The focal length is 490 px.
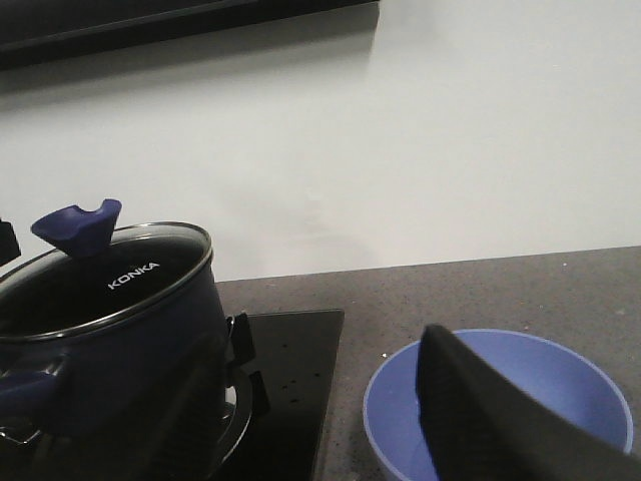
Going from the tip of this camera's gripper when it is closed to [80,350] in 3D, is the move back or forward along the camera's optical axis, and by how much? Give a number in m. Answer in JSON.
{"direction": "forward", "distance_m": 0.180}

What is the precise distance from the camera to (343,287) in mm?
594

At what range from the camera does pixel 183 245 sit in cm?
37.7

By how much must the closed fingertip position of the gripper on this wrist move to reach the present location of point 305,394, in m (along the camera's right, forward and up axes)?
(-0.017, 0.307, -0.110)

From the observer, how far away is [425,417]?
0.110 metres

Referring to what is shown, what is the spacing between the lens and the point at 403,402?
0.342m

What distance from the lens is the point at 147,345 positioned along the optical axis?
1.033 feet

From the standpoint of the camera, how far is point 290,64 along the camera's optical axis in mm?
534

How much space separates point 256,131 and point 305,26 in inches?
5.00

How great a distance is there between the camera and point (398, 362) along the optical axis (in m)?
0.344

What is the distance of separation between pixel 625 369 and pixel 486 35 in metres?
0.333

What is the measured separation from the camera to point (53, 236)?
335mm

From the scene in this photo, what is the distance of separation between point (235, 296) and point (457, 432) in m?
0.547

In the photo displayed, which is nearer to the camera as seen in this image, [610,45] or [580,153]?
[610,45]

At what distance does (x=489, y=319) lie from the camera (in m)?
0.488

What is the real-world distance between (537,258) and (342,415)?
1.043 feet

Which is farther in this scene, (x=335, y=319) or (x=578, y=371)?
(x=335, y=319)

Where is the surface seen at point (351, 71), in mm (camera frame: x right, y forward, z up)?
(28, 529, 170)

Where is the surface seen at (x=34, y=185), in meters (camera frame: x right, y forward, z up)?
(-0.376, 0.641, 0.057)

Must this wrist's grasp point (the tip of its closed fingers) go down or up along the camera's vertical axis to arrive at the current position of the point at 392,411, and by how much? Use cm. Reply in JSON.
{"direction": "down", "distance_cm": 8.9}

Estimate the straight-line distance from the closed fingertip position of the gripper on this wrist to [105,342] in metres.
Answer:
0.230

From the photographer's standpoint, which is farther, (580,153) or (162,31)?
(580,153)

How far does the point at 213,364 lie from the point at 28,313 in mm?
272

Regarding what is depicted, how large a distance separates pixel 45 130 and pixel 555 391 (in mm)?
613

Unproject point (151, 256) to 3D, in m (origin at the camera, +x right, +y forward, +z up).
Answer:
(-0.126, 0.357, -0.019)

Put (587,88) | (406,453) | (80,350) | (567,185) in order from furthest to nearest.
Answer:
(567,185), (587,88), (406,453), (80,350)

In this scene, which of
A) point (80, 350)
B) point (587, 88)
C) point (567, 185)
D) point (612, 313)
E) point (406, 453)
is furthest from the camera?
point (567, 185)
